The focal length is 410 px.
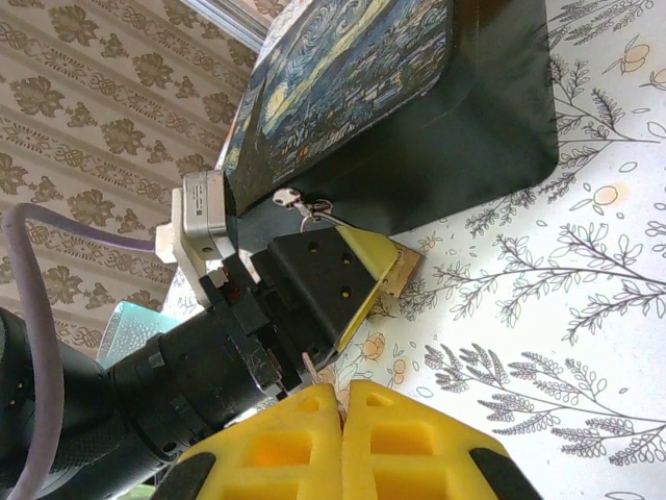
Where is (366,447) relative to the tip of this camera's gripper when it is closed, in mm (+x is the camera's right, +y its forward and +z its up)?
(4, -28, 4)

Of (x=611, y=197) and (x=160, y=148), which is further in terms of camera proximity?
(x=160, y=148)

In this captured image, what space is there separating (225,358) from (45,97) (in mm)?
714

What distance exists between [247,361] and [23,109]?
729 mm

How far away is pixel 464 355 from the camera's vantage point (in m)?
0.196

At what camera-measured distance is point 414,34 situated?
170 mm

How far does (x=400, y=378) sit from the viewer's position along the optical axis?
0.733 feet

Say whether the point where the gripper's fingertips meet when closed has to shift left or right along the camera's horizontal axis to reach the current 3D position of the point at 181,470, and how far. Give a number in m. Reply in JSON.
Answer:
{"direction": "left", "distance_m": 0.024}

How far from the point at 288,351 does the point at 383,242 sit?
0.269 feet

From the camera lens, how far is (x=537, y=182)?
0.196 metres

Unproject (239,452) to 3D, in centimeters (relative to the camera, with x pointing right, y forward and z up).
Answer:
(-1.5, 6.4, -3.2)

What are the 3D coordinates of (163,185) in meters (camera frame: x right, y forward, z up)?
(-0.327, 0.768, 0.121)

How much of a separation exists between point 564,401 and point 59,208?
77.0 cm

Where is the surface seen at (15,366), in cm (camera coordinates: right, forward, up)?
(-9.5, 11.9, -3.4)

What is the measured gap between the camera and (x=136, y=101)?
0.743m

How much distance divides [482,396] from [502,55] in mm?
150

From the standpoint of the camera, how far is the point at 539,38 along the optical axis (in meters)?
0.214

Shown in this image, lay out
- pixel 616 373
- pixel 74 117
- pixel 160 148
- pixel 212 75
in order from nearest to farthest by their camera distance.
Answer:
1. pixel 616 373
2. pixel 74 117
3. pixel 160 148
4. pixel 212 75

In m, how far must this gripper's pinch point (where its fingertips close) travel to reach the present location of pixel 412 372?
0.134

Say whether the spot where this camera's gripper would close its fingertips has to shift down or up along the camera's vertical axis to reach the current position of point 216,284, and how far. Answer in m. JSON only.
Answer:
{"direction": "up", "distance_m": 0.020}

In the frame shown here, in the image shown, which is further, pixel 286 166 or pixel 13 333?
pixel 286 166

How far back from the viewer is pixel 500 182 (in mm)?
200

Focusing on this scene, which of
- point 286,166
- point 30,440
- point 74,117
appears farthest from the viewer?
point 74,117

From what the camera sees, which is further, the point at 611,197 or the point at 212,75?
the point at 212,75

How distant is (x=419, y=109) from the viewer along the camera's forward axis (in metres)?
0.159

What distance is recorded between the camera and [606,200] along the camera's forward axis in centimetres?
16.9

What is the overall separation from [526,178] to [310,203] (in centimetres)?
11.7
